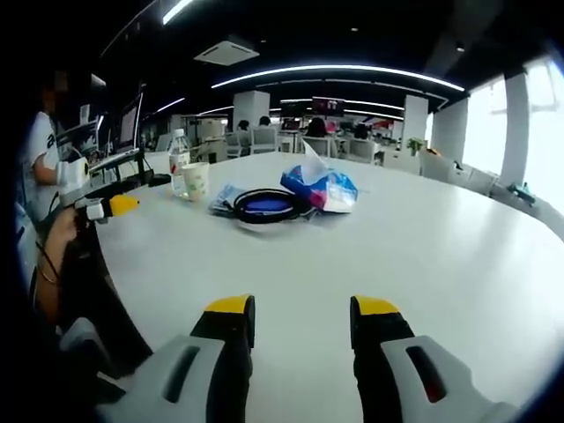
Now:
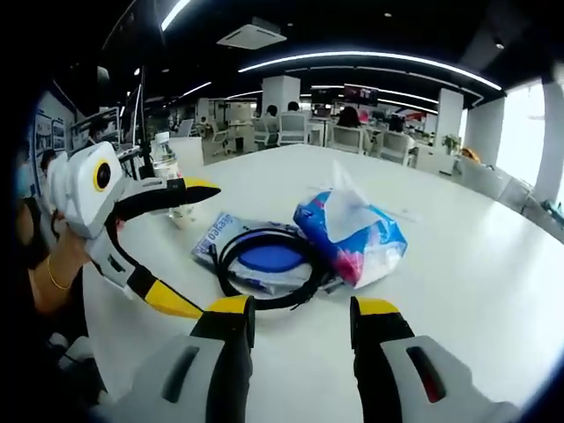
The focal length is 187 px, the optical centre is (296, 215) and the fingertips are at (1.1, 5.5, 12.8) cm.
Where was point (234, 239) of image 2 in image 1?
[241, 196]
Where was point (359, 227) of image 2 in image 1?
[322, 176]
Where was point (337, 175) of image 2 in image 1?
[307, 152]
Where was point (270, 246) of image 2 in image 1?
[265, 199]
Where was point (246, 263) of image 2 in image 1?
[251, 207]
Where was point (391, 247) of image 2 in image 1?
[346, 191]
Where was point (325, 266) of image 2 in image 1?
[304, 204]
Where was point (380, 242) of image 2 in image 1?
[336, 183]
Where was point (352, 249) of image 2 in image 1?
[319, 189]
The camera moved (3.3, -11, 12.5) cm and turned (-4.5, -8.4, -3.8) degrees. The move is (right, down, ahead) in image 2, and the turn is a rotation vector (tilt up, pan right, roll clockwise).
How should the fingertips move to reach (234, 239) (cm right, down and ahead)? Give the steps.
In image 1: (241, 196)
Lens distortion: small
With the camera's turn undone = (241, 196) rotated by (4.5, 8.4, 3.8) degrees = (271, 179)
Shift in y = 179 − 239 = -60 px
Pixels from centre = 179 − 215 = -36 px
Depth = (focal length × move down − pixels from centre × move ahead) / shift = (187 × (-11) − (-36) × 12.5) / (-60) = (-2057 − (-450)) / (-60) = -1607 / (-60) = 26.8 cm
Right of the camera ≈ -9.3 cm
Down from the camera ≈ 3.5 cm
From the fingertips = (right, down, depth) − fingertips = (-9.3, 3.5, 26.8) − (1.1, 5.5, 12.8) = (-10.4, -2.0, 14.0) cm
Between the fingers? no
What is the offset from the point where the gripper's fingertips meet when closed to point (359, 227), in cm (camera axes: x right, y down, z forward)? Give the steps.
In image 1: (322, 176)
Lens distortion: small
With the camera's turn undone = (322, 176) rotated by (4.5, 8.4, 3.8) degrees = (355, 162)
Shift in y = 162 − 227 = -65 px
Pixels from centre = 162 − 215 = -53 px
Depth = (focal length × move down − pixels from centre × move ahead) / shift = (187 × (-11) − (-53) × 12.5) / (-65) = (-2057 − (-662.5)) / (-65) = -1394.5 / (-65) = 21.5 cm
Right of the camera ≈ 7.6 cm
Down from the camera ≈ 1.4 cm
From the fingertips = (right, down, depth) − fingertips = (7.6, 1.4, 21.5) − (1.1, 5.5, 12.8) = (6.5, -4.1, 8.7) cm
Between the fingers? no
